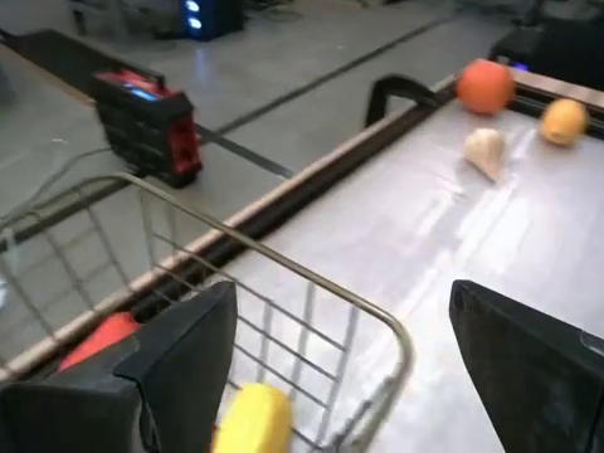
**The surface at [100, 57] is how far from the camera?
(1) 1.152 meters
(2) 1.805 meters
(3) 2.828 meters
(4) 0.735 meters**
(3)

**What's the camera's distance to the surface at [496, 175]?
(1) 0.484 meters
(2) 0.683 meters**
(1)

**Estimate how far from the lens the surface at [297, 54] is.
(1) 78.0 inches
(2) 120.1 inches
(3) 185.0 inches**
(2)

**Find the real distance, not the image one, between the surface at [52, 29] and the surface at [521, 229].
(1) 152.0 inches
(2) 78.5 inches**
(1)

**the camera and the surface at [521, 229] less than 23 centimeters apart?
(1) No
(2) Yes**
(1)

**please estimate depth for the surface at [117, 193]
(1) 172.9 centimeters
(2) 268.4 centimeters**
(1)

